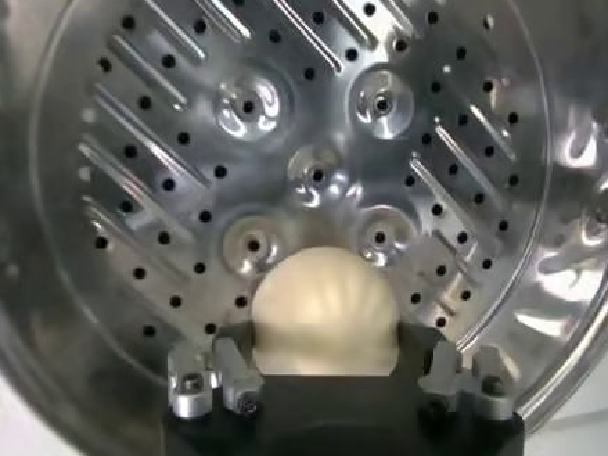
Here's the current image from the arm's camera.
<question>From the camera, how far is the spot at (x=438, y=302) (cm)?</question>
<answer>Depth: 26.9 centimeters.</answer>
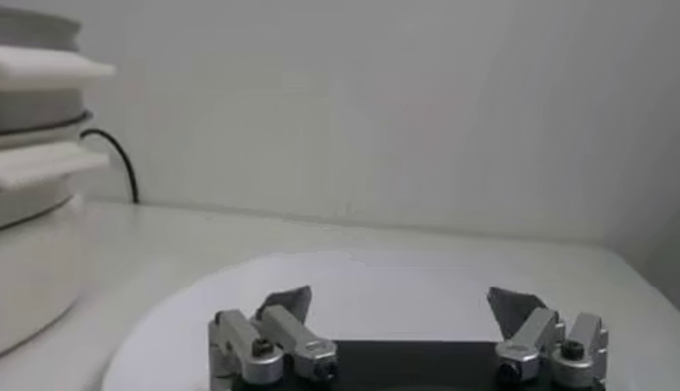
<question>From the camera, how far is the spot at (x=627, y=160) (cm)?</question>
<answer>Depth: 52.8 centimeters.</answer>
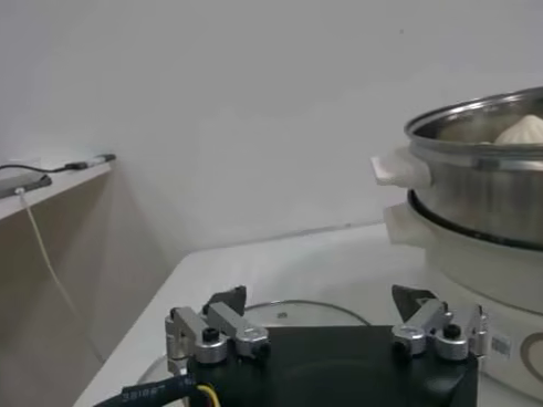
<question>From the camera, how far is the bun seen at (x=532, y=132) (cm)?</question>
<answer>Depth: 36.1 centimeters.</answer>
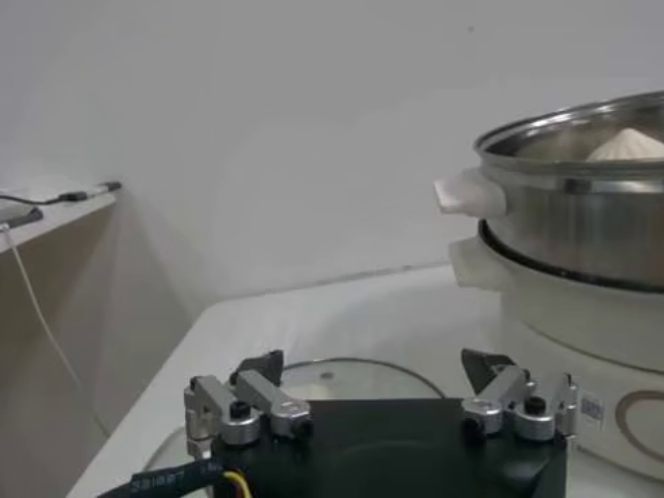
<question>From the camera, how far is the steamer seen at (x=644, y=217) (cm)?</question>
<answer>Depth: 22.2 centimeters.</answer>
